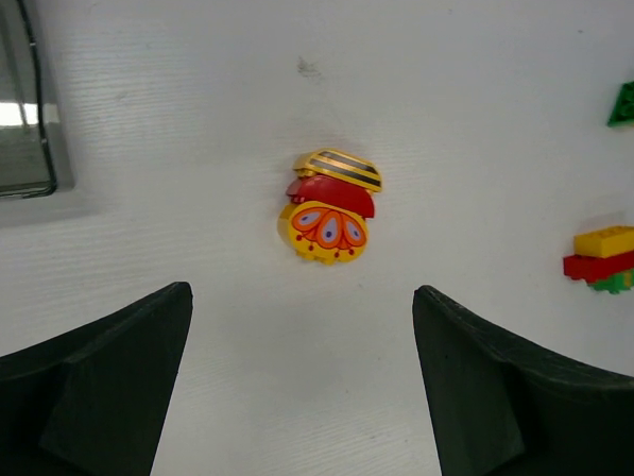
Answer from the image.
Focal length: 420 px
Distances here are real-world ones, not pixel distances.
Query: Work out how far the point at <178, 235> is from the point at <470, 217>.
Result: 0.252 m
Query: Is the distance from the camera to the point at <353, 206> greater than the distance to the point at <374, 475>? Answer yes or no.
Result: No
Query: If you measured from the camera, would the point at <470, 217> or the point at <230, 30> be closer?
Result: The point at <230, 30>
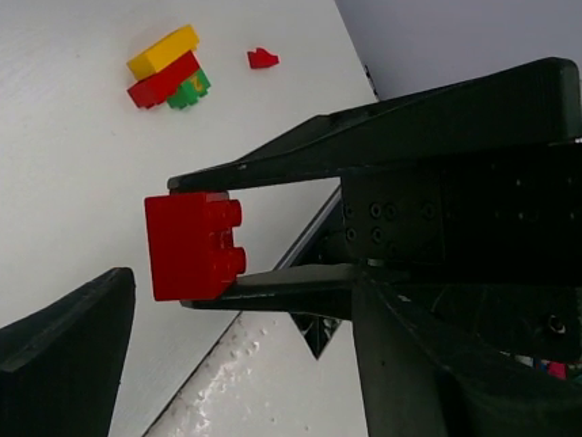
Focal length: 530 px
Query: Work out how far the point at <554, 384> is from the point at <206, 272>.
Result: 0.101 m
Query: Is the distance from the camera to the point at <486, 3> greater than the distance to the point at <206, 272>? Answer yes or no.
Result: Yes
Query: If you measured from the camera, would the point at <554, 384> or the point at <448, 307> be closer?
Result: The point at <554, 384>
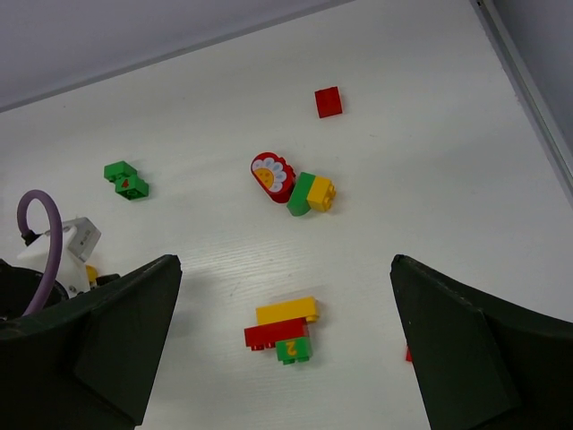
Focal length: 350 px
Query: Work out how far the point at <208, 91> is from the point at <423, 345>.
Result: 0.511 m
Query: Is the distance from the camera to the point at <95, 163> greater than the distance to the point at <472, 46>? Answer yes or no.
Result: Yes
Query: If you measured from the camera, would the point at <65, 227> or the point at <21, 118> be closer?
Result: The point at <65, 227>
